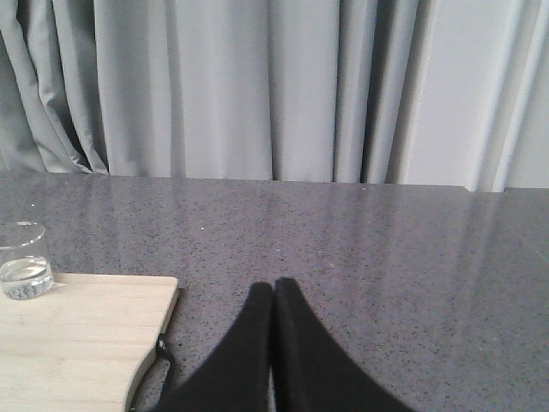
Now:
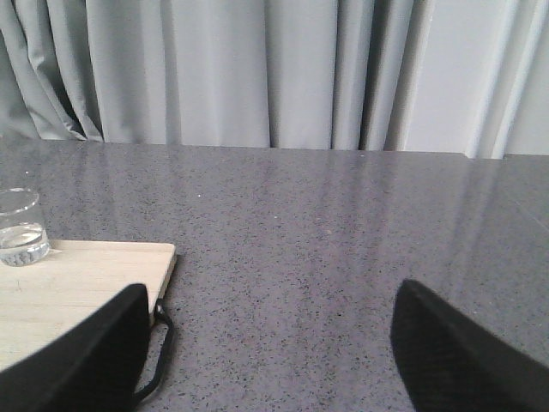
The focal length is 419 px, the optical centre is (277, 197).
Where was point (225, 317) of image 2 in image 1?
hidden
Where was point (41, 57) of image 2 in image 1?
[51, 93]
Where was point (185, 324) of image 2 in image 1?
[187, 359]
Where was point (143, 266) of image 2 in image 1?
[145, 300]
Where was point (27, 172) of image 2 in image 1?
[33, 204]
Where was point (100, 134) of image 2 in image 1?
[106, 167]
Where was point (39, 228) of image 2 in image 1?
[44, 262]
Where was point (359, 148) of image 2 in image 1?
[361, 181]
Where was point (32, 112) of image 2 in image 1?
[39, 146]
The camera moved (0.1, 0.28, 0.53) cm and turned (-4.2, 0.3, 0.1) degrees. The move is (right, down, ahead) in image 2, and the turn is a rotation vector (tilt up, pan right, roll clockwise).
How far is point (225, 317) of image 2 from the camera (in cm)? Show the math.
Match in image 1: hidden, so can't triangulate
Estimated depth ≈ 38.2 cm
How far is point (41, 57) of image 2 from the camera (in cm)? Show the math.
Match in image 1: (51, 93)
Lens distortion: small
Without the rotation = (51, 93) rotated by (4.2, -0.3, -0.1) degrees = (43, 60)
Shift in y = 60 - 57 = 3 px, too small to triangulate
Estimated depth ≈ 65.5 cm
